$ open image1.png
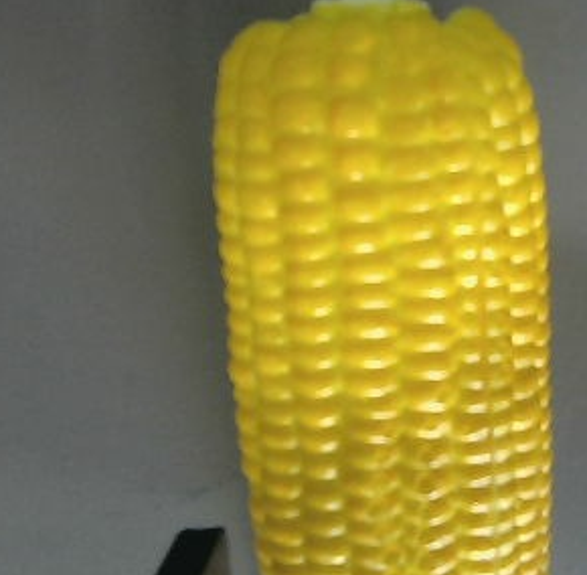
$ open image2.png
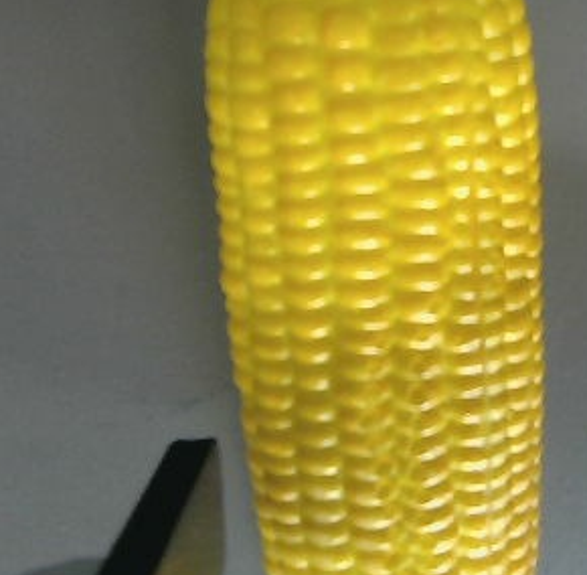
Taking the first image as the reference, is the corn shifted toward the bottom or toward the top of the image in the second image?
toward the top
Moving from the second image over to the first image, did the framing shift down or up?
up
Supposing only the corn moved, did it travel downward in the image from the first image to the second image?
no
